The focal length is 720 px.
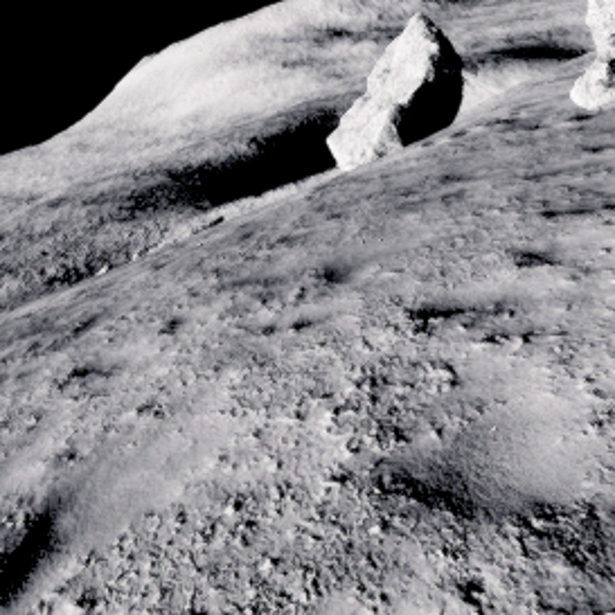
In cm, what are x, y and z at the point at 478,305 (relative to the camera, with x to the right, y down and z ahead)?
(125, -4, 530)

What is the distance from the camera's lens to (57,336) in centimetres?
1011

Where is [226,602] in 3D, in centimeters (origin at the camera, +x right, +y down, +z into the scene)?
(-34, 123, 328)

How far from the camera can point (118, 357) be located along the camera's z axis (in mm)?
7822

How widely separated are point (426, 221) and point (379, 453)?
16.5 ft

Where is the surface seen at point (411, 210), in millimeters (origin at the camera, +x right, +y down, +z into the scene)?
(1388, -1327, 9531)

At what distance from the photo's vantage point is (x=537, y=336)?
4.46 metres

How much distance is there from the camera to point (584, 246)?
222 inches

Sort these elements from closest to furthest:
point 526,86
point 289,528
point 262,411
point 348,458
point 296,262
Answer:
point 289,528, point 348,458, point 262,411, point 296,262, point 526,86

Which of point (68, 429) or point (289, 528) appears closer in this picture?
point (289, 528)

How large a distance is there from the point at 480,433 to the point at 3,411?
5.54 metres

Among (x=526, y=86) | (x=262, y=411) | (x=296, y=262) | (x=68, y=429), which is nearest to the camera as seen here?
(x=262, y=411)

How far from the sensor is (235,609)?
322 centimetres

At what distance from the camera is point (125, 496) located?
4.64 metres

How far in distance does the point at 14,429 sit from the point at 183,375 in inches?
68.9

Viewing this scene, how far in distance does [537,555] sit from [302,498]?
132 centimetres

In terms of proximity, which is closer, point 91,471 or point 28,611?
point 28,611

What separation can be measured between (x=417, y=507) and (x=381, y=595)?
517 millimetres

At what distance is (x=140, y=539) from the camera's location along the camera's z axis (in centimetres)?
407

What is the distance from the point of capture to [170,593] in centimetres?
351

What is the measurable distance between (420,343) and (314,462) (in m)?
1.34

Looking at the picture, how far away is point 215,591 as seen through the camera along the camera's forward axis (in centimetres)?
339

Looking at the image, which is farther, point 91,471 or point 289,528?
point 91,471
